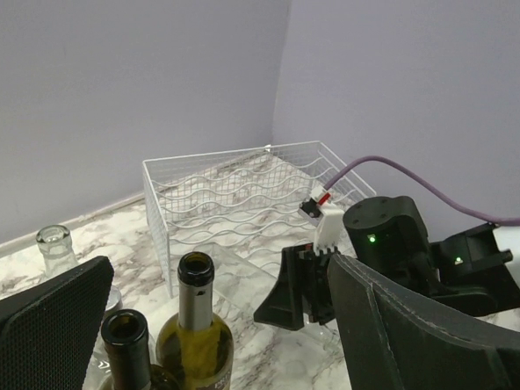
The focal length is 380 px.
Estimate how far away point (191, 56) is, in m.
0.774
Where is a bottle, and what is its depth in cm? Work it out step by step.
Location: (194, 338)
Edge pixels: (158, 336), (232, 336)
Apparent span = 232 - 158 = 74 px
Physical span ~ 6.8 cm
Depth = focal length * physical span / apparent span = 380 * 6.8 / 74 = 34.9 cm
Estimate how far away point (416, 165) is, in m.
0.795
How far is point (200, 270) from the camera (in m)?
0.292
